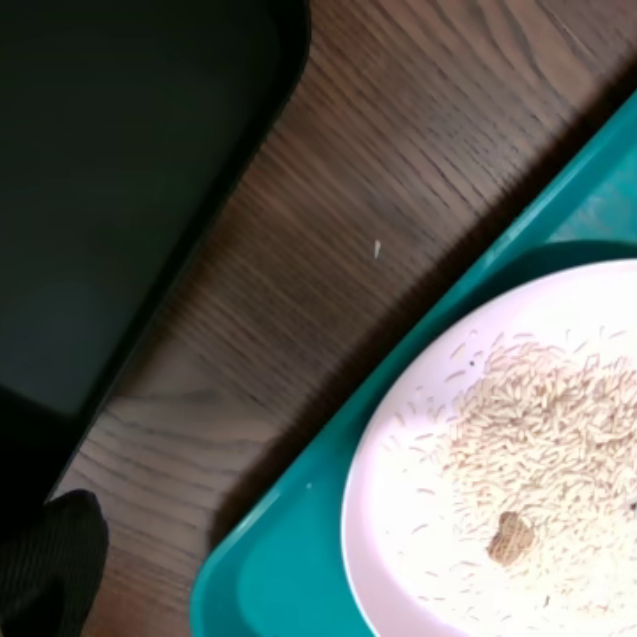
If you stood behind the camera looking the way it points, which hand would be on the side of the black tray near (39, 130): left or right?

left

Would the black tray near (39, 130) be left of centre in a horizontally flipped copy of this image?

no

